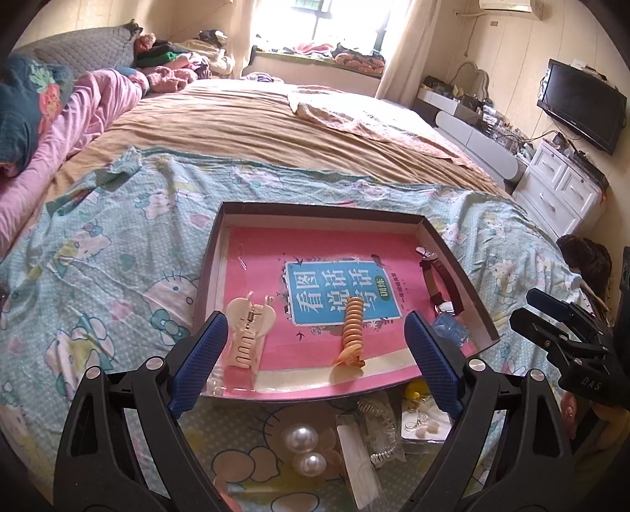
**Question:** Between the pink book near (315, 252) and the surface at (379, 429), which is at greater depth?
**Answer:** pink book near (315, 252)

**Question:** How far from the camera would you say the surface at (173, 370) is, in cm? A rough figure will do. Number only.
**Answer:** 7

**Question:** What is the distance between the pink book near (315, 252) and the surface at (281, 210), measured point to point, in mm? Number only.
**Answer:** 68

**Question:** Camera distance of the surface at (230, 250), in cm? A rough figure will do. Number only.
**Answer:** 27

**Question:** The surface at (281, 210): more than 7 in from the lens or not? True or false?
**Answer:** True.

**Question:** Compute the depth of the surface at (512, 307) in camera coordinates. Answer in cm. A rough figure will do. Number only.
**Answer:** 29

